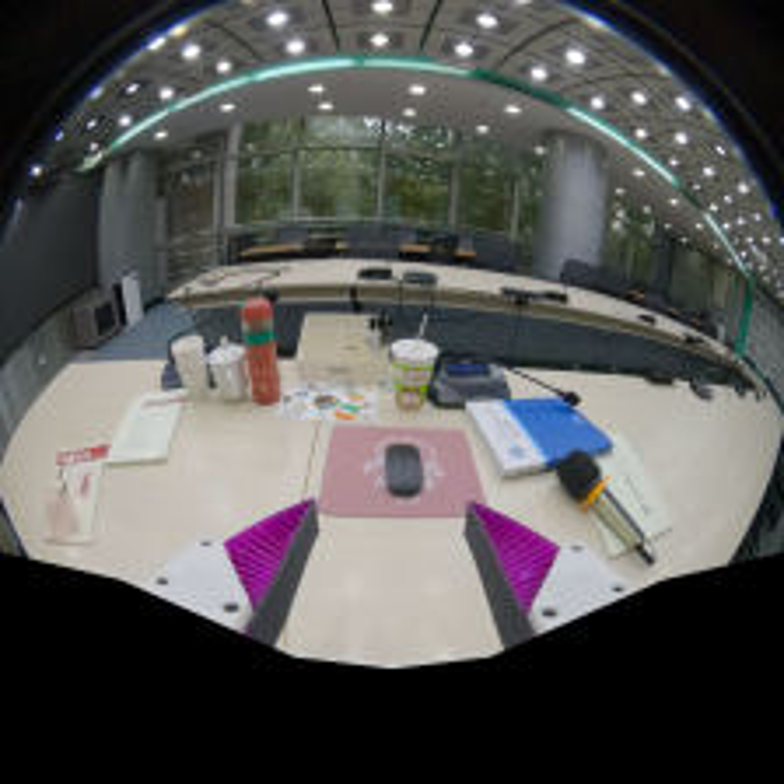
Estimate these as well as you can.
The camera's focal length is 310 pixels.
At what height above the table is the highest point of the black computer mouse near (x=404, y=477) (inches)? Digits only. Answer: 0.7
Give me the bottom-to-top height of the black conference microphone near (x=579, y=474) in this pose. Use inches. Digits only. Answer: 2.7
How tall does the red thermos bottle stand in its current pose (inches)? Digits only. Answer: 8.5
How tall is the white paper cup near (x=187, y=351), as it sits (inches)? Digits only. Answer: 5.6
